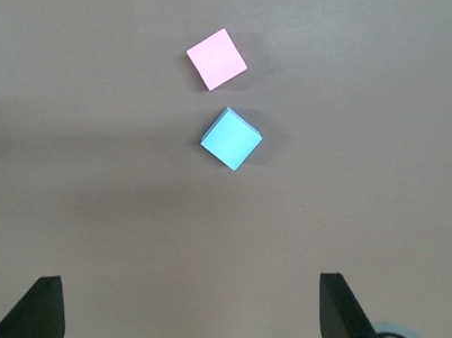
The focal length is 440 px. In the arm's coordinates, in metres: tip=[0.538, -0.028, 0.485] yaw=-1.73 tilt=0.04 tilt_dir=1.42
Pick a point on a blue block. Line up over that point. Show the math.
Blue block: at (232, 138)
Going straight down, the gripper lands at: (222, 131)
Error right in the image: about 0.013 m
Error up in the image: about -0.011 m
Image right, in the arm's axes = (cos(yaw), sin(yaw)) = (cos(-1.73), sin(-1.73)) = (-0.159, -0.987)
Image up, in the arm's axes = (-sin(yaw), cos(yaw)) = (0.987, -0.159)
Move = error right * image right + error up * image up = 0.013 * (-0.159, -0.987) + (-0.011) * (0.987, -0.159) = (-0.013, -0.011) m
Target = tip + move = (0.538, -0.028) + (-0.013, -0.011) = (0.525, -0.039) m
Distance to move = sqrt((-0.013)^2 + (-0.011)^2) = 0.017 m
Already lined up (within 0.02 m)? 0.017 < 0.02, so yes
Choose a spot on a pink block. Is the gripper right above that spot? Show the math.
Pink block: at (216, 60)
Going straight down, the gripper lands at: (222, 131)
Error right in the image: about -0.006 m
Error up in the image: about 0.095 m
Image right, in the arm's axes = (cos(yaw), sin(yaw)) = (cos(-1.73), sin(-1.73)) = (-0.159, -0.987)
Image up, in the arm's axes = (-sin(yaw), cos(yaw)) = (0.987, -0.159)
Move = error right * image right + error up * image up = -0.006 * (-0.159, -0.987) + 0.095 * (0.987, -0.159) = (0.095, -0.009) m
Target = tip + move = (0.538, -0.028) + (0.095, -0.009) = (0.633, -0.037) m
Distance to move = sqrt(0.095^2 + (-0.009)^2) = 0.095 m
Lined up (within 0.02 m)? 0.095 >= 0.02, so no
